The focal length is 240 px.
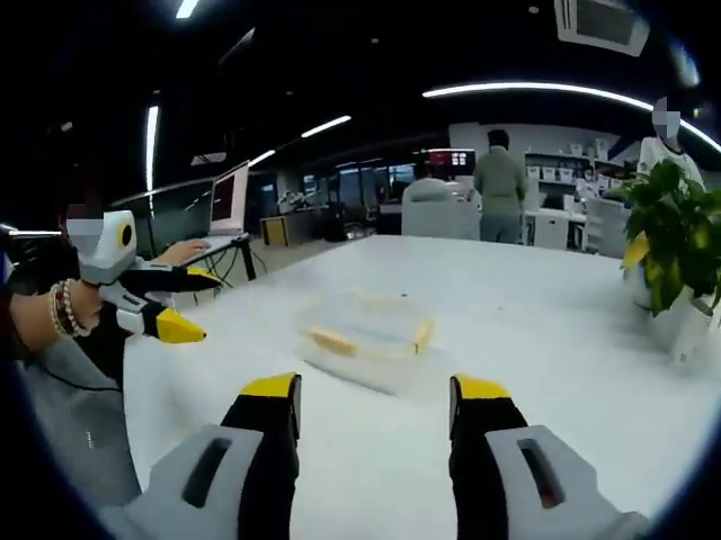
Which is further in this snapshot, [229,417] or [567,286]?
[567,286]

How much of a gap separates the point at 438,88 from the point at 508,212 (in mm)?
2625

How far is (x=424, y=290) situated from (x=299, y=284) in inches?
13.77

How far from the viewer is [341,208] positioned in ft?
16.55

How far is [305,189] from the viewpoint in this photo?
214.74 inches

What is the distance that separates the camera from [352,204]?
207.34 inches

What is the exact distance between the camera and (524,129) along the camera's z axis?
11.772 ft

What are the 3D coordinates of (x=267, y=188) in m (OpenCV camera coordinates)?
(-2.463, -2.044, 5.083)

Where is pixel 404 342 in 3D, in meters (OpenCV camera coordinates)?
(0.054, 0.108, 0.360)

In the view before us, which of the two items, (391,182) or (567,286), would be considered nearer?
(567,286)

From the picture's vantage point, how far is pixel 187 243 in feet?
1.80

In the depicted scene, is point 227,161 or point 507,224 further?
point 227,161

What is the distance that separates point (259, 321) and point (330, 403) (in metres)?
0.29

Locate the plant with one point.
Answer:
[673, 248]

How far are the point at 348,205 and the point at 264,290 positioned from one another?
193.99 inches

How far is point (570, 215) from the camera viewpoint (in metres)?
1.99

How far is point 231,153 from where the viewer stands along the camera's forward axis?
450.6cm

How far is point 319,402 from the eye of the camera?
0.26 m
